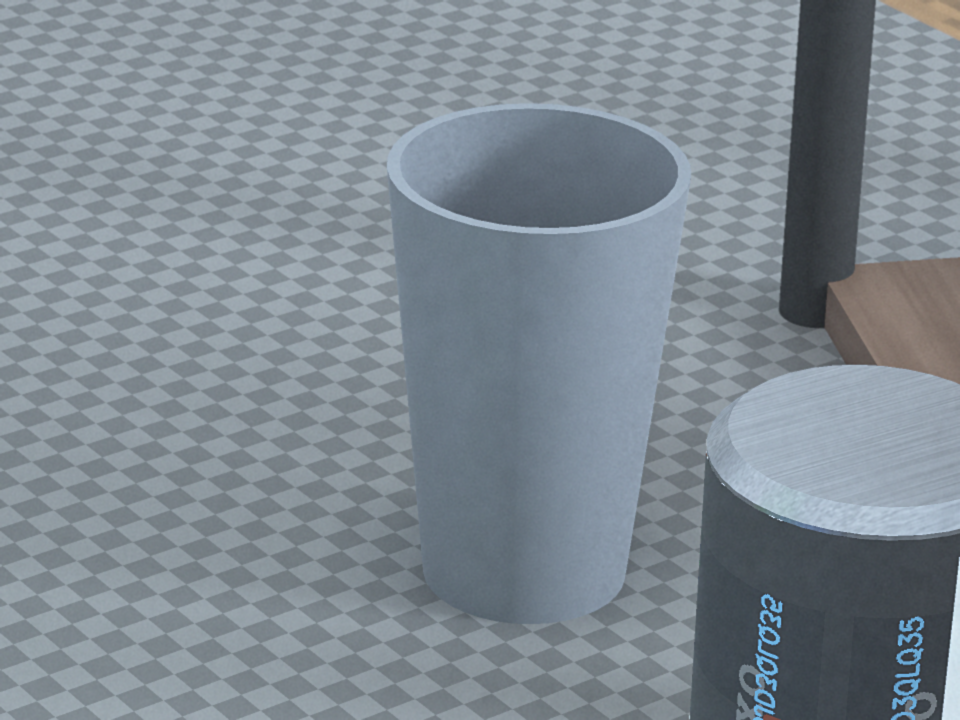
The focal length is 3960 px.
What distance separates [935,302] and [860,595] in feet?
1.048

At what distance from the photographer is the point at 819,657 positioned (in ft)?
2.537

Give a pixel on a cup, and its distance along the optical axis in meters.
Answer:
(532, 345), 0.906 meters

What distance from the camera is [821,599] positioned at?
767 mm

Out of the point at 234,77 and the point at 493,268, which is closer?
the point at 493,268

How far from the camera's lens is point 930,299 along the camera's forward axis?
3.530 feet

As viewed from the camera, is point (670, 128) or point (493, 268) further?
point (670, 128)

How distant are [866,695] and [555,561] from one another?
0.176 metres

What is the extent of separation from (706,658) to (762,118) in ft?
1.433

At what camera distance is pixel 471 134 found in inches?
37.27

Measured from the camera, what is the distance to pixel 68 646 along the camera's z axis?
36.84 inches

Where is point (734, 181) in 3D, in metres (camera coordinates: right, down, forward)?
(0.075, -0.053, 1.171)

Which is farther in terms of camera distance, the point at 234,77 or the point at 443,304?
the point at 234,77

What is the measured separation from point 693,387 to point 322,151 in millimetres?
177

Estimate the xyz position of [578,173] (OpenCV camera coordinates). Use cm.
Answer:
(2.4, -4.5, 95.3)

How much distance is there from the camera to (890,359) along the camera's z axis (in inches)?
41.13

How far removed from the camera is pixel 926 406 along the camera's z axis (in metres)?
0.796

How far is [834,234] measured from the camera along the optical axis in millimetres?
1077
